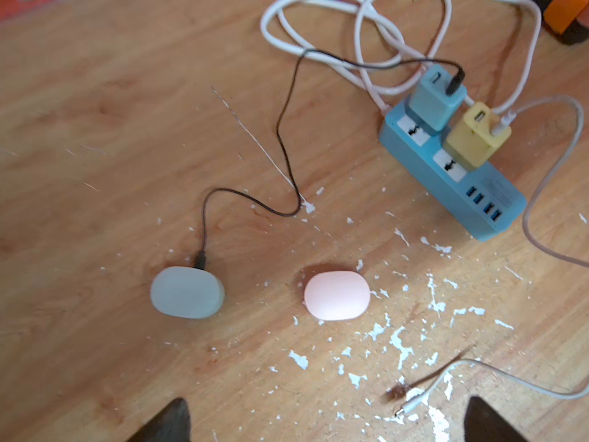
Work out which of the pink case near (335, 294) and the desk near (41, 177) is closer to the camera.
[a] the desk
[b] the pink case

b

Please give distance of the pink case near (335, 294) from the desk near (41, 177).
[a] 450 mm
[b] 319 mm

b

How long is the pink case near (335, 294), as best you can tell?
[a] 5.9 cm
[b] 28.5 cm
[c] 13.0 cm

a

